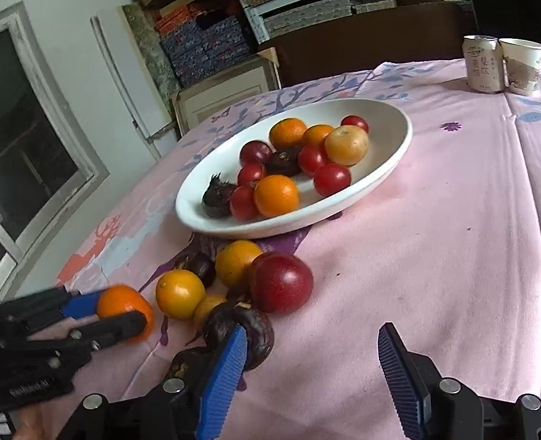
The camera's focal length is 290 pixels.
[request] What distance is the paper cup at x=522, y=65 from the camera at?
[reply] The distance between the lens and the paper cup at x=522, y=65 is 25.2 centimeters.
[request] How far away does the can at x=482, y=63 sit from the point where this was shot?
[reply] The photo places the can at x=482, y=63 at a depth of 29.9 centimeters.
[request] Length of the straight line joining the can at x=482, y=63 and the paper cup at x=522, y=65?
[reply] In the real scene, the can at x=482, y=63 and the paper cup at x=522, y=65 are separated by 6.4 centimeters, point to point.
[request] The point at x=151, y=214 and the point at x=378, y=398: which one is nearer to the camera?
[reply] Of the point at x=151, y=214 and the point at x=378, y=398, the camera is closer to the point at x=378, y=398.
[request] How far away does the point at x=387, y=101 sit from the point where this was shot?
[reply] The point at x=387, y=101 is at a depth of 39.5 centimeters.
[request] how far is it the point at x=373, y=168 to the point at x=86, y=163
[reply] The segment joining the point at x=373, y=168 and the point at x=86, y=163 has a length of 144.8 centimeters.
